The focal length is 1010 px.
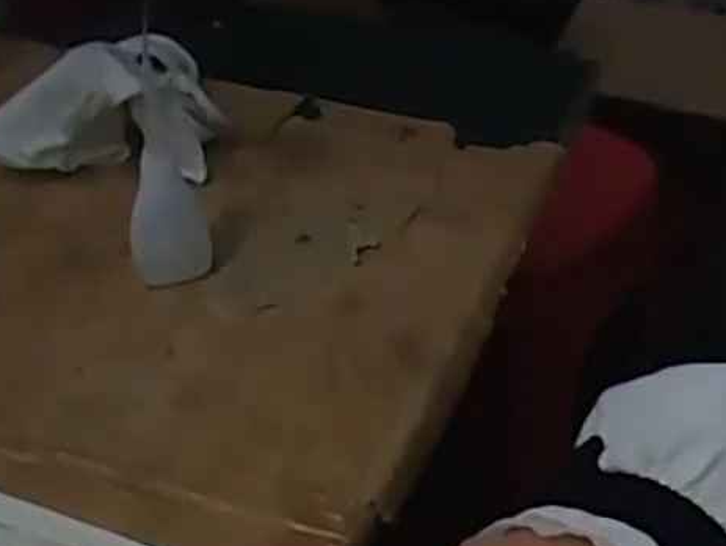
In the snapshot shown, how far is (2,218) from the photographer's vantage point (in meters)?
0.488

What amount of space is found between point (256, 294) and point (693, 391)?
202 mm

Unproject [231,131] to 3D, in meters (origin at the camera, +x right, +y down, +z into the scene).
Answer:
(-0.072, -0.078, 0.552)

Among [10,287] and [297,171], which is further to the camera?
[297,171]

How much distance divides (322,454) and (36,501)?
10.5 cm

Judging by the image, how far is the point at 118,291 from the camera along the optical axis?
45.4 cm

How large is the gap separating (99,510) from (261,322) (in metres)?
0.111

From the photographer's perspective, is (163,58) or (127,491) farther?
(163,58)

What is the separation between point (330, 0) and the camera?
120.1 centimetres

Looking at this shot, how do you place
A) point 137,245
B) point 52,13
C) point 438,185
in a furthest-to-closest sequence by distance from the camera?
point 52,13
point 438,185
point 137,245

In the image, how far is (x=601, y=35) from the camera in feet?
4.033

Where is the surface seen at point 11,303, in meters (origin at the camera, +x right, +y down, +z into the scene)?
(-0.156, 0.014, 0.450)

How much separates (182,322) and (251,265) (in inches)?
1.90

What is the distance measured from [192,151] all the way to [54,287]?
0.341ft

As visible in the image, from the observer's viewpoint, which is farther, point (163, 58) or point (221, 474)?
point (163, 58)

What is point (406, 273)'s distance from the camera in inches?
18.15

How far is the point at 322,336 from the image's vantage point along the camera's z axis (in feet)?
1.404

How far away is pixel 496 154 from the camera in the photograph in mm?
529

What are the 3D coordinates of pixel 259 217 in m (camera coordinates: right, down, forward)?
(-0.051, -0.028, 0.500)

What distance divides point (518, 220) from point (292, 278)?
4.44 inches

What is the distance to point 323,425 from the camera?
393 mm

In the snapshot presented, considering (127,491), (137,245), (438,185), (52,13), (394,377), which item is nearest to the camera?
(127,491)

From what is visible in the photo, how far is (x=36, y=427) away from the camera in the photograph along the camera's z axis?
1.292 feet
